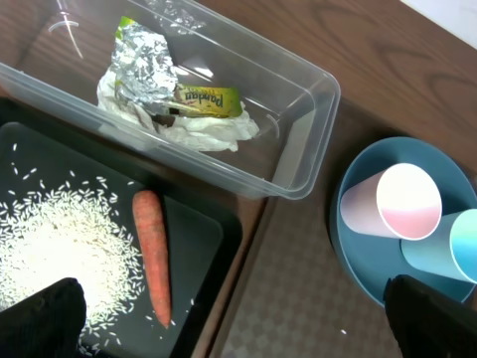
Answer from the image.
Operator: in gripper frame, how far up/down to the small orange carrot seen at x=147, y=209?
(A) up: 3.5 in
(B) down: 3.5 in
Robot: (B)
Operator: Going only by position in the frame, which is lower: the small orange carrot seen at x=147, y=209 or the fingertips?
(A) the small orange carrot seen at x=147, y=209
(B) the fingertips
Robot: (B)
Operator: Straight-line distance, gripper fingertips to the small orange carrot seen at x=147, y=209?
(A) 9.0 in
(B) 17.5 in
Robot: (A)
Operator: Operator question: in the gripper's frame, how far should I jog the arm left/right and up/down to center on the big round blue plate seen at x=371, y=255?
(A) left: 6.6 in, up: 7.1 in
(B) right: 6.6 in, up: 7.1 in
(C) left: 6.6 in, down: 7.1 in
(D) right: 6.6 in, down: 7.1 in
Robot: (D)
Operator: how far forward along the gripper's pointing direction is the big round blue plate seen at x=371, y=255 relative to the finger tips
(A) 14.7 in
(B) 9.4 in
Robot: (B)
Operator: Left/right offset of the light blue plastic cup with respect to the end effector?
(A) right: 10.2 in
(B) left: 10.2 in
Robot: (A)
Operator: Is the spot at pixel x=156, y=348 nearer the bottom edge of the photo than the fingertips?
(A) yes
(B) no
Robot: (A)
